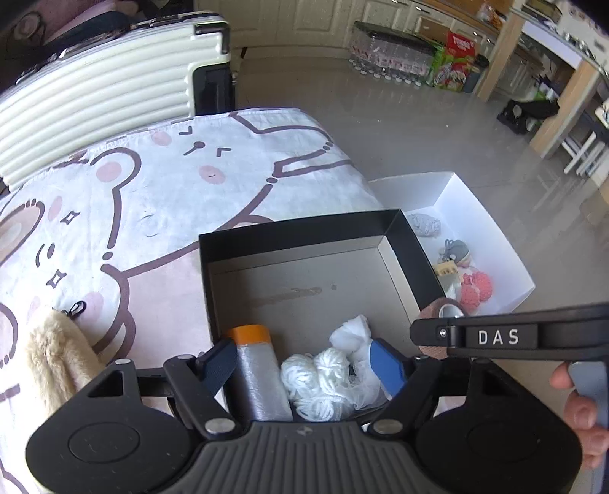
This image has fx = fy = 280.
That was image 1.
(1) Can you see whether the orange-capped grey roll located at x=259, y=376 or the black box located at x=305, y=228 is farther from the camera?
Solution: The black box.
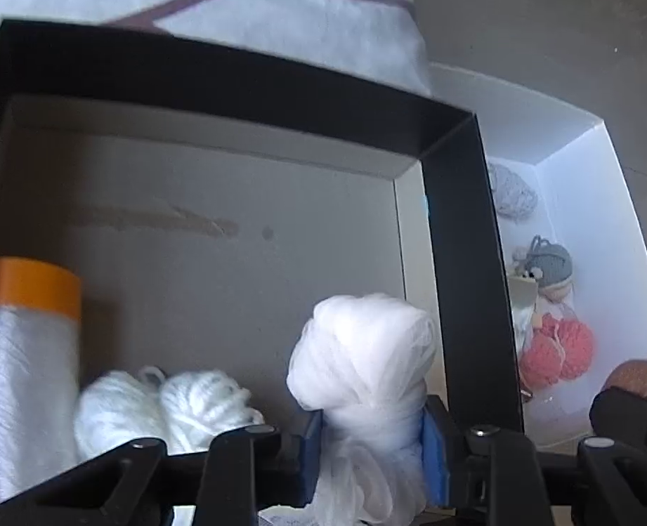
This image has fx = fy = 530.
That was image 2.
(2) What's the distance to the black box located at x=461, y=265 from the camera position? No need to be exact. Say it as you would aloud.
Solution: Two hundred twenty-one millimetres.
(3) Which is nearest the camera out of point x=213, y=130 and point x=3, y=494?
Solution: Point x=3, y=494.
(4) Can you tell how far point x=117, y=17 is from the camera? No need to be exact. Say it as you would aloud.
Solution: Two hundred forty-two millimetres.
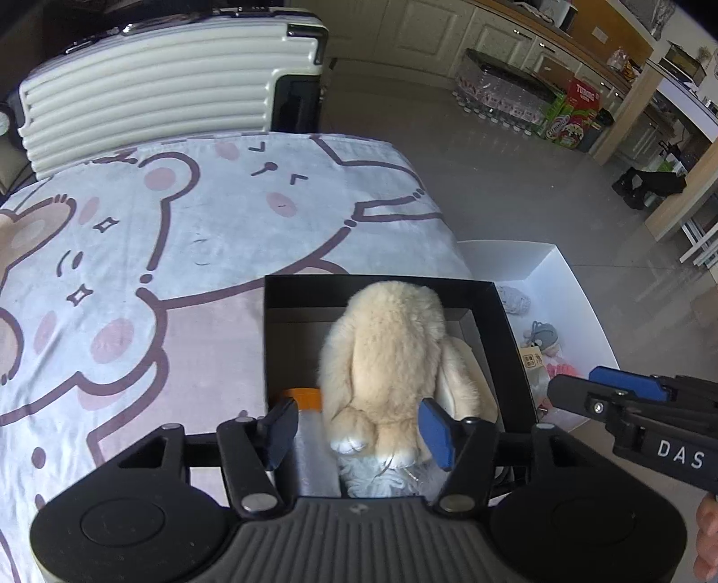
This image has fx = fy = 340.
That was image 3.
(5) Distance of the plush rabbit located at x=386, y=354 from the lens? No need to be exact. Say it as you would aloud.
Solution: Two hundred twenty-three millimetres.
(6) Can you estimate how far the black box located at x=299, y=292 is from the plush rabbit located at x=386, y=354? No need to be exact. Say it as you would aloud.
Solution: Eighty-seven millimetres.
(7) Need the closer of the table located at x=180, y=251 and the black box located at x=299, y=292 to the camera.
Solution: The black box.
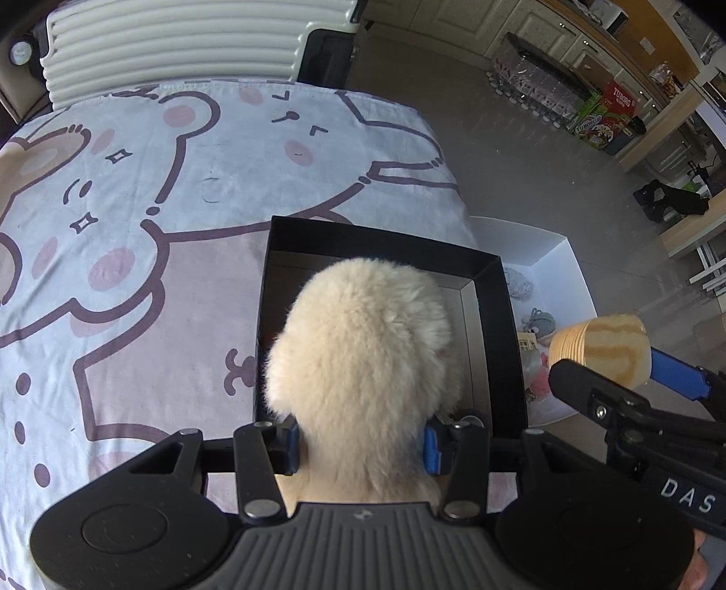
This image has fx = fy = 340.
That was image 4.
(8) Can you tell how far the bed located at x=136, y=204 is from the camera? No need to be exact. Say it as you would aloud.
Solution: Two hundred seventy-one millimetres.
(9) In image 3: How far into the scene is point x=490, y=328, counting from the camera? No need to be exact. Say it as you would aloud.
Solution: Two hundred ninety-two millimetres.
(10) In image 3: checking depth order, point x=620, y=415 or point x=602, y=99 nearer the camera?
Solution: Point x=620, y=415.
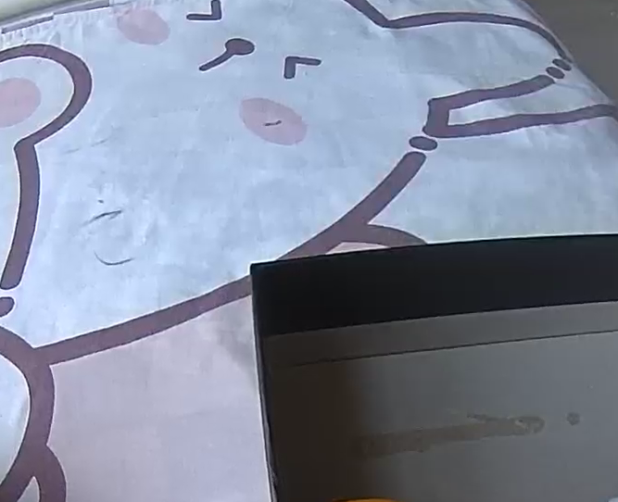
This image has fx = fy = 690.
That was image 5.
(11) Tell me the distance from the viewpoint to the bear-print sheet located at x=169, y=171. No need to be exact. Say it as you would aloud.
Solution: Three hundred sixty-four millimetres.
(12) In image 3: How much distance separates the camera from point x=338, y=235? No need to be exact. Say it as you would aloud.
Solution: Three hundred sixty-one millimetres.
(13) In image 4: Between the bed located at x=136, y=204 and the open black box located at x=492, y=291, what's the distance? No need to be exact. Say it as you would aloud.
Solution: Three hundred sixty millimetres.
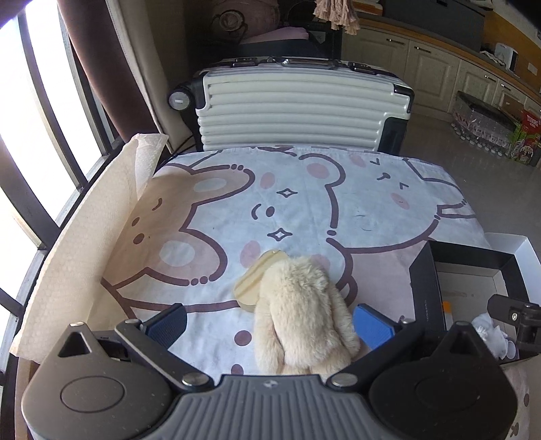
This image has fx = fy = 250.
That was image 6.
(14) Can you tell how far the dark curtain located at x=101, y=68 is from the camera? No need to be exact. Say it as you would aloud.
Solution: Three hundred ten millimetres.
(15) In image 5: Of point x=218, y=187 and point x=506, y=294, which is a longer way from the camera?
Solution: Point x=218, y=187.
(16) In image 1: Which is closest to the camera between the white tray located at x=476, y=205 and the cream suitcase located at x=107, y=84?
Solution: The cream suitcase.
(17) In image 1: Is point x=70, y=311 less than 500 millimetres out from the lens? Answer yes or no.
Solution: Yes.
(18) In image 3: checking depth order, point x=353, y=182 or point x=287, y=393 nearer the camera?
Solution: Point x=287, y=393.
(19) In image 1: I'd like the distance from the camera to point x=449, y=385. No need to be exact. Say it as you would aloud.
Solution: Eighty-two millimetres.
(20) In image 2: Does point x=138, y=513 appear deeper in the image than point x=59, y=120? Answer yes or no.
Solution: No.
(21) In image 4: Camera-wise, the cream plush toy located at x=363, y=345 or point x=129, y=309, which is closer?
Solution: The cream plush toy located at x=363, y=345.
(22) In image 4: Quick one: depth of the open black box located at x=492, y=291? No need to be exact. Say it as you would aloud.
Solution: Two hundred ninety-three millimetres.
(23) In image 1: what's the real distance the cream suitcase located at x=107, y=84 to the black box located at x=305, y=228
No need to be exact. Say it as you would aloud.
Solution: Four hundred three millimetres.
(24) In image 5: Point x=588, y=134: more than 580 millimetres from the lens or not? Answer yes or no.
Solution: No.
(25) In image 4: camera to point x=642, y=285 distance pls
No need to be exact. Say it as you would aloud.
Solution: Eight hundred sixty-two millimetres.
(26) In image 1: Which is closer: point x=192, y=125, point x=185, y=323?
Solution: Point x=185, y=323.
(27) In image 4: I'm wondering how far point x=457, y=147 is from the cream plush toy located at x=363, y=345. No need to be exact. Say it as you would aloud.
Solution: Eight hundred twenty-five millimetres.
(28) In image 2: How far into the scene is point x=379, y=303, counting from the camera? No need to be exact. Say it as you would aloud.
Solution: One hundred thirty-three millimetres.
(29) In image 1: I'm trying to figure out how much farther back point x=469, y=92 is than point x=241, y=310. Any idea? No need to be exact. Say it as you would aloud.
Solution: Nine hundred ninety-five millimetres.
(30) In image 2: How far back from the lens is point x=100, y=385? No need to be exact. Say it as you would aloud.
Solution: One hundred fifty-two millimetres.
